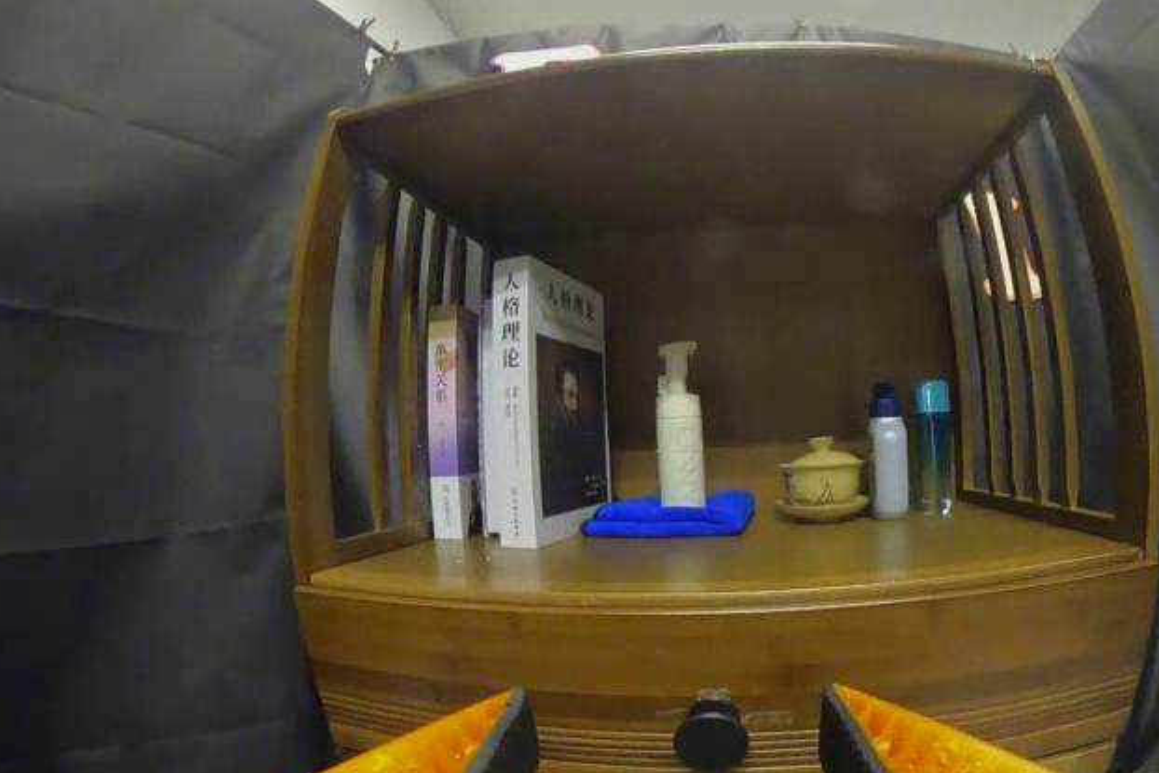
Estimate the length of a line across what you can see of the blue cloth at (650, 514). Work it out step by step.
Physical size ≈ 13.7 cm
Edge pixels: (593, 516), (753, 512)
Size in pixels = √((753 − 593)² + (516 − 512)²) = 160 px
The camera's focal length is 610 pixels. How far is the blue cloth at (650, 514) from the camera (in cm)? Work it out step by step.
Depth = focal length × physical size / size in pixels = 610 × 13.7 / 160 = 52.2 cm
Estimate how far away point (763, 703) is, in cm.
28.9
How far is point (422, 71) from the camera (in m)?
1.243
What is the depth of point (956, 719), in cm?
27.6
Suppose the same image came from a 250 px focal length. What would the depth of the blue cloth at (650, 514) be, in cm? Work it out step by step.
Depth = focal length × physical size / size in pixels = 250 × 13.7 / 160 = 21.4 cm
